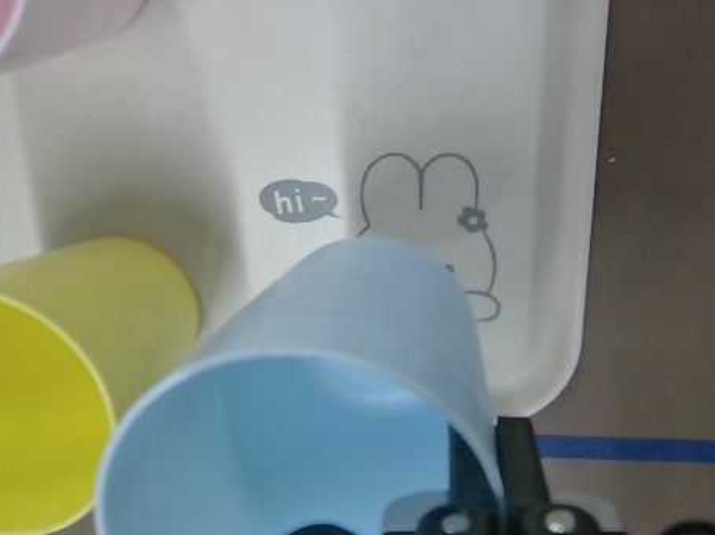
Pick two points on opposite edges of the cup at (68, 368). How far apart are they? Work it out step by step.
Physical size ≈ 8.5 cm
Edge pixels: (68, 247), (68, 524)
Size in the image = 524 − 247 = 277 px
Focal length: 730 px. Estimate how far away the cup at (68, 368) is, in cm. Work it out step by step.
Distance from the camera = focal length × physical size ÷ size in the image = 730 × 8.5 ÷ 277 = 22.4 cm
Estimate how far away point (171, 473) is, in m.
0.157
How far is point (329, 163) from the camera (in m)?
0.257
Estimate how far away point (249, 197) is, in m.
0.263
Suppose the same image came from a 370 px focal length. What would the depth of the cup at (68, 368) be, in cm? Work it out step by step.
Distance from the camera = focal length × physical size ÷ size in the image = 370 × 8.5 ÷ 277 = 11.4 cm
